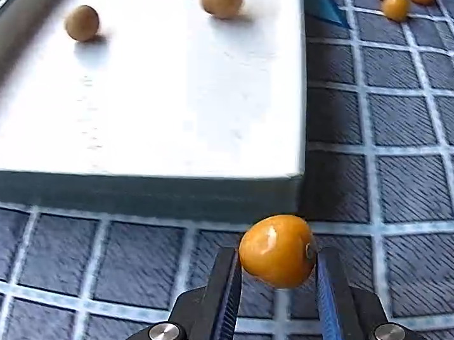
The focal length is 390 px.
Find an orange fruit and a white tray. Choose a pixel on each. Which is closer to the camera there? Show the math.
Orange fruit: pixel (276, 247), depth ≈ 11.0 cm
White tray: pixel (181, 116), depth ≈ 18.9 cm
Comparison: 11.0 < 18.9
Answer: orange fruit
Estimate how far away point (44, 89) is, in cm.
19.9
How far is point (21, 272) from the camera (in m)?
0.138
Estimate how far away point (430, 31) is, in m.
0.247
